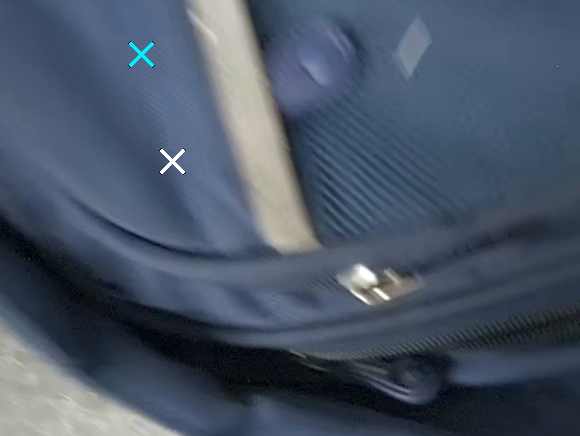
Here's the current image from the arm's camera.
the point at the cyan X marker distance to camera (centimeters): 15.6
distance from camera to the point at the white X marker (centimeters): 15.2
